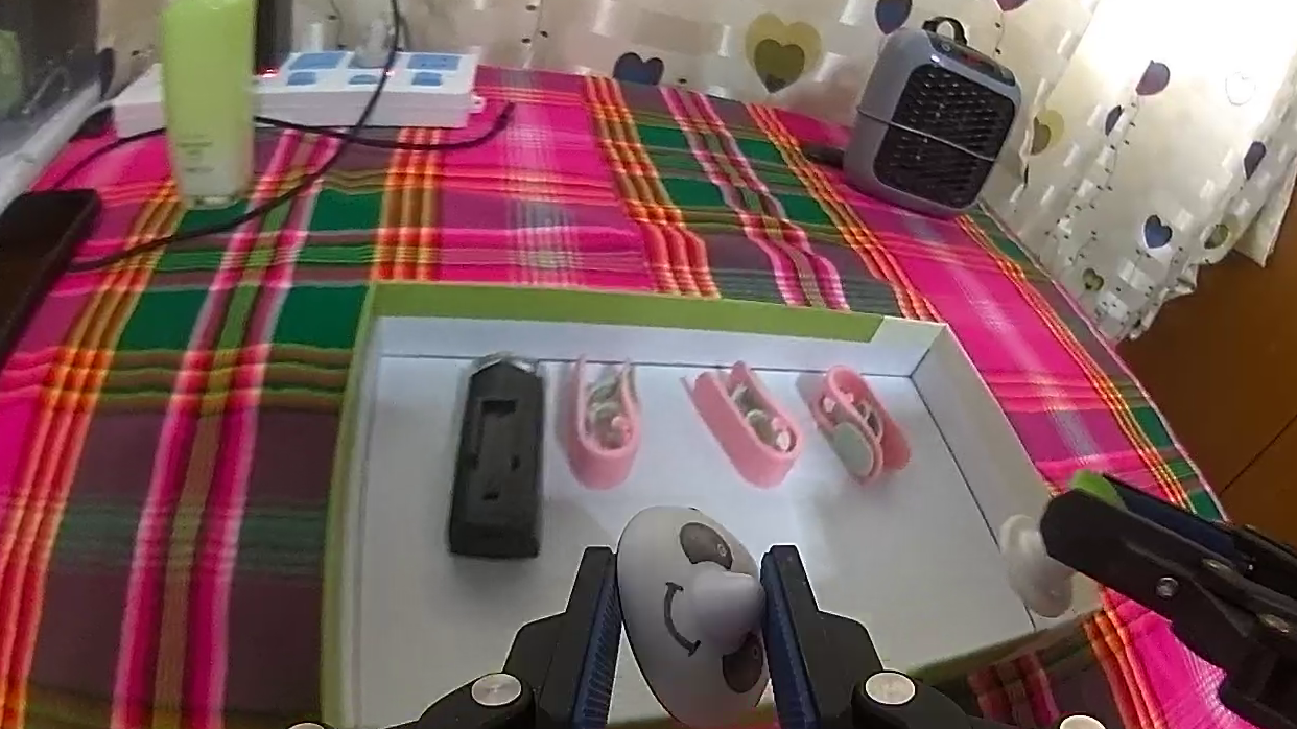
Q: If the power strip located at 364,85 and the green bottle located at 210,100 swapped places, would the power strip located at 364,85 look bigger to the camera afterward?
A: yes
Q: Which way could the green bottle located at 210,100 slide in the image and risk hitting the black rectangular block located at 497,465, right or left?
A: right
Q: Adding atmospheric haze in post, where far objects fade toward gray, which of the power strip located at 364,85 or the green bottle located at 210,100 would keep more of its original color?
A: the green bottle
Q: Would the power strip located at 364,85 sit on the right once the photo is rotated through 180 degrees?
A: yes
Q: To line the green bottle located at 210,100 up vertically with the black rectangular block located at 497,465 in the picture, must the green bottle located at 210,100 slide to the right?
A: yes
